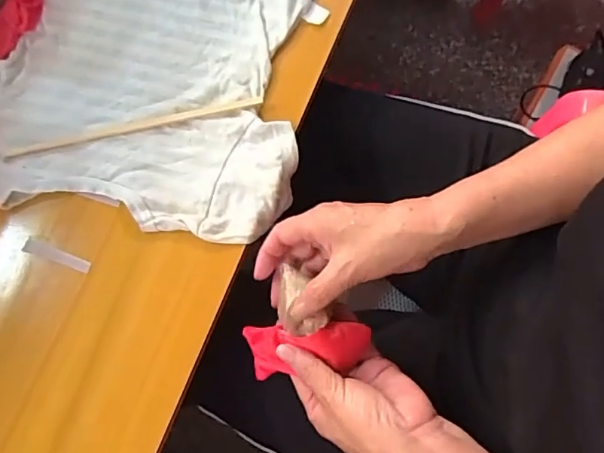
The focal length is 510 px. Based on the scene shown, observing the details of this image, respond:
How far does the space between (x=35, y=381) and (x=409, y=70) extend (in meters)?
0.871

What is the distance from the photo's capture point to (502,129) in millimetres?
523

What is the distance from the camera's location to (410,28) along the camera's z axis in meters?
1.053

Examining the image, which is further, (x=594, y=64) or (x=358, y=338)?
(x=594, y=64)

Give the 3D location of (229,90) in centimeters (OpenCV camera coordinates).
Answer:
(-6.4, -12.1, 45.9)

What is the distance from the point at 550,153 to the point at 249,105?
0.804ft

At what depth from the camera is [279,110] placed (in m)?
0.456

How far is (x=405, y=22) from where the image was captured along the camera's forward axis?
1.055 metres

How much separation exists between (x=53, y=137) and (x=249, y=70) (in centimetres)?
18.3

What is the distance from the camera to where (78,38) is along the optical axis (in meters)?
0.483

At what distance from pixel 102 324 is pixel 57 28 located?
28.0 centimetres

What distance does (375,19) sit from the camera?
3.435 ft

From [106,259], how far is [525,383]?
13.00 inches

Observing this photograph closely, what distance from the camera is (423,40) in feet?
3.440

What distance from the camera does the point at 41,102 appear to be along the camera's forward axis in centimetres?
46.7

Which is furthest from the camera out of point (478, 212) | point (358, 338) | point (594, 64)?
point (594, 64)

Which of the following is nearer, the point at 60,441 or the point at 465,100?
the point at 60,441

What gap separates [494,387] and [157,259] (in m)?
0.278

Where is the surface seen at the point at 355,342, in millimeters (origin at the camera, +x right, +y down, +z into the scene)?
(41, 89, 388)

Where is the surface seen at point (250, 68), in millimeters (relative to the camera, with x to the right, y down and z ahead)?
(-46, -143, 465)

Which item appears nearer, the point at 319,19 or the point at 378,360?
the point at 378,360

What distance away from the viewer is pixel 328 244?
0.365 meters

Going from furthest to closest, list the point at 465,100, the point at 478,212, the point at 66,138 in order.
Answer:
the point at 465,100 > the point at 66,138 > the point at 478,212
